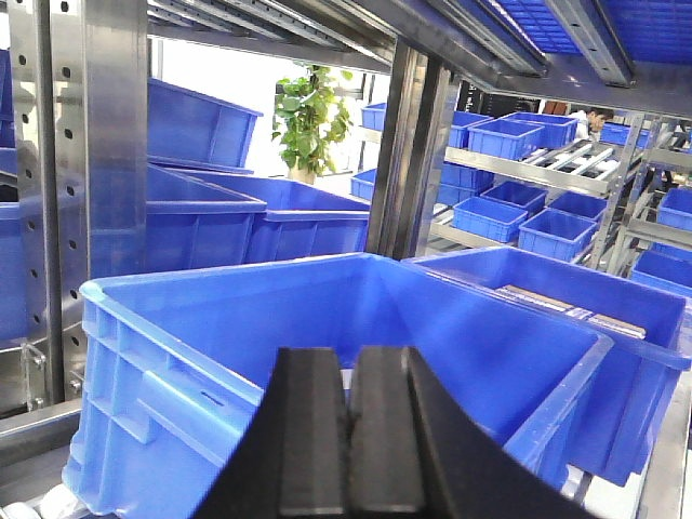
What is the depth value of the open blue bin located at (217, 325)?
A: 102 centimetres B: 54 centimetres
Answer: B
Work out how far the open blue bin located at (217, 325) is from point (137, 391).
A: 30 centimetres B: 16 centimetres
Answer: B
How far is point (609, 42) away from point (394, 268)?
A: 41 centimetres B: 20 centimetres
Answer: A
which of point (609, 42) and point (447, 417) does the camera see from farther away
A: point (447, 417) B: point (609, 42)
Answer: B
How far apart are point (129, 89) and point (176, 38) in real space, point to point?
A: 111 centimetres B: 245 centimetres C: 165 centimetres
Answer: A
